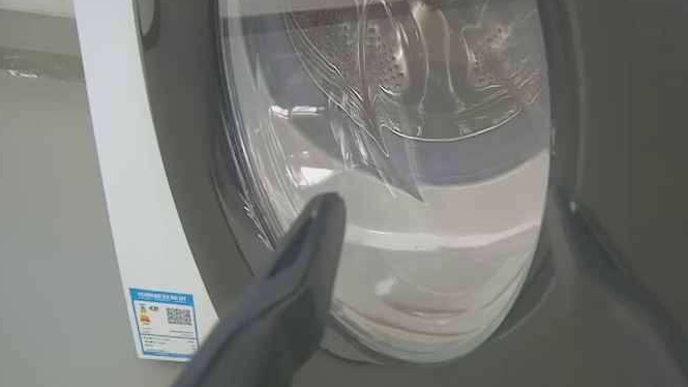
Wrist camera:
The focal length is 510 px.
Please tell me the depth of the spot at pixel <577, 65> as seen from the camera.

approx. 12cm

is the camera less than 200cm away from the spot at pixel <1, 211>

yes

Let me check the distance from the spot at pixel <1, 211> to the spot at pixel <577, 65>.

approx. 102cm

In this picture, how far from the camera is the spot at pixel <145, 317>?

approx. 65cm

